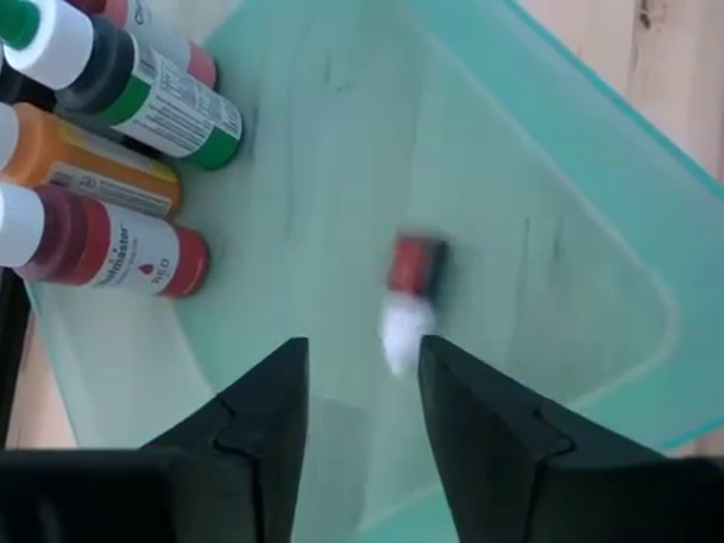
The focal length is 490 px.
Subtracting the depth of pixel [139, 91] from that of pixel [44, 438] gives 9 cm.
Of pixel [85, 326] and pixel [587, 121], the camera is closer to pixel [587, 121].
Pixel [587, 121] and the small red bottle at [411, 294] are 8 cm apart.
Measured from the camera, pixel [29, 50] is 15 cm away.
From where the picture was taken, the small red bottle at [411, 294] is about 19 cm away.
